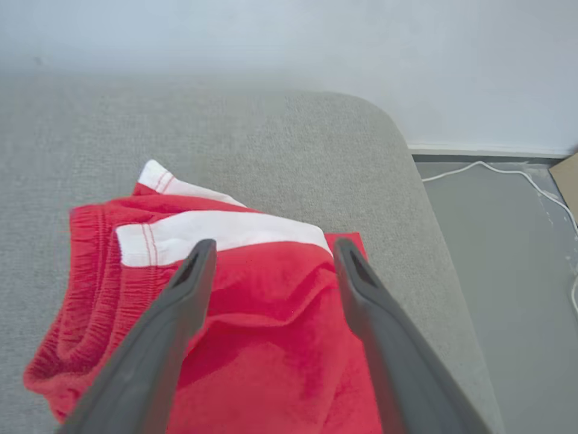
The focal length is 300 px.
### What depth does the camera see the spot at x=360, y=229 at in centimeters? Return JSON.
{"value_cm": 28.2}

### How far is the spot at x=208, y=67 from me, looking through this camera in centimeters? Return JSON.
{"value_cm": 43.4}

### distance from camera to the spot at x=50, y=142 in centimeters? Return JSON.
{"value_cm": 23.9}

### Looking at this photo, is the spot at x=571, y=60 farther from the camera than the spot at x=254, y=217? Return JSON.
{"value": true}

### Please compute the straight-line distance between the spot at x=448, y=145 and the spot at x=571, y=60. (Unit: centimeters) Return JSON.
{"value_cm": 26.6}

